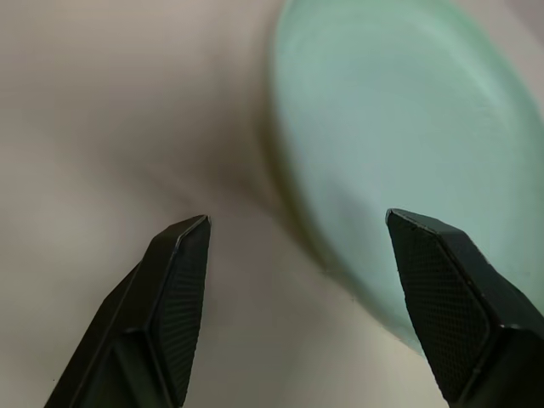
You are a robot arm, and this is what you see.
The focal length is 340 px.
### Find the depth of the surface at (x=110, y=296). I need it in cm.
Roughly 6.4 centimetres from the viewpoint.

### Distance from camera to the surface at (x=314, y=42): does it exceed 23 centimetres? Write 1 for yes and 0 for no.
0

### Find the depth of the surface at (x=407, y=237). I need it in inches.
3.5 inches from the camera.

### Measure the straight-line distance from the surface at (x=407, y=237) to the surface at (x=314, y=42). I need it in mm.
roughly 106 millimetres

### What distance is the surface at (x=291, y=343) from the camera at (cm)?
About 10.3 centimetres.

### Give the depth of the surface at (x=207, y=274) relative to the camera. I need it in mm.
100 millimetres from the camera.

